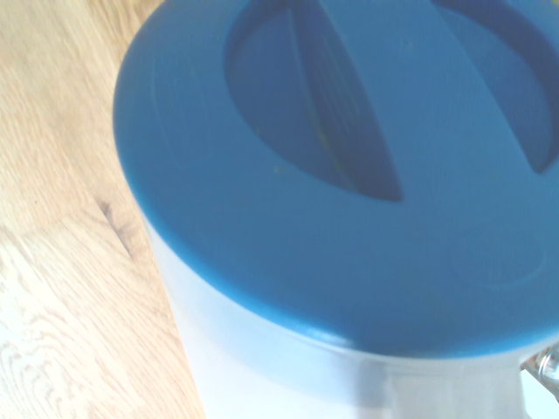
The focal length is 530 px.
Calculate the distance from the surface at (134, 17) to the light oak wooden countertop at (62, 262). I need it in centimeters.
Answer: It's about 17 cm.
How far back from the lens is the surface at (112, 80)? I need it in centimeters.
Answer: Depth: 32 cm.
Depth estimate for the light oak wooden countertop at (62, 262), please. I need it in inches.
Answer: It's 14 in away.
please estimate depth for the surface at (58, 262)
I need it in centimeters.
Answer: Its depth is about 37 cm.
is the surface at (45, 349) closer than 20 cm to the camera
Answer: no
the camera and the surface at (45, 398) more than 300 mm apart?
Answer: yes
